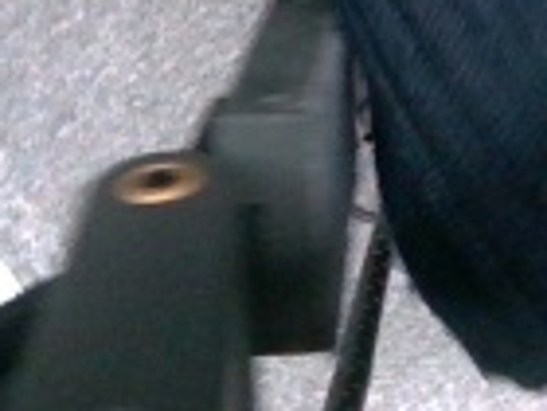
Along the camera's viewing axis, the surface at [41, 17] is 85.9 centimetres out.
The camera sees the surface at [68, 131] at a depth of 90.2 centimetres.
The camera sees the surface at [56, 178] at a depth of 92.3 centimetres.
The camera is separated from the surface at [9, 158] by 91.9 centimetres.
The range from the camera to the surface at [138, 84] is 87.4 centimetres.
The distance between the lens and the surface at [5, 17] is 86.4 centimetres.
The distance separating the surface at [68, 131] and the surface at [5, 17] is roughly 12.4 centimetres.
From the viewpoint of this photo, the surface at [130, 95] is 88.0 centimetres away.
